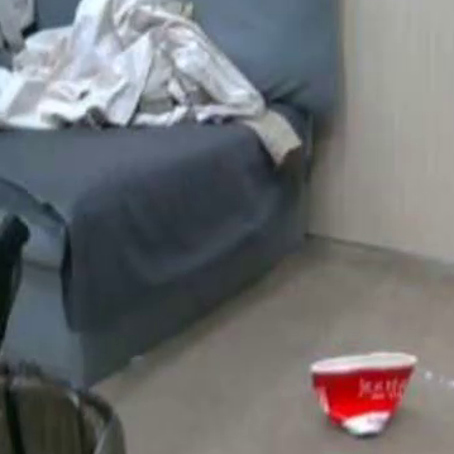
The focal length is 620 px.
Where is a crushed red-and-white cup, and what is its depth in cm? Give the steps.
Position in the image: (361, 388)
Opposite edges: (318, 400), (405, 389)
Size in pixels = √((405 − 318)² + (400 − 389)²) = 88 px
True size ≈ 13.0 cm
Depth = focal length × true size / size in pixels = 620 × 13.0 / 88 = 91.6 cm
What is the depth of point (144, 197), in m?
1.036
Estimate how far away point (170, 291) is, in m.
1.132
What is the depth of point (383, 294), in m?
1.293
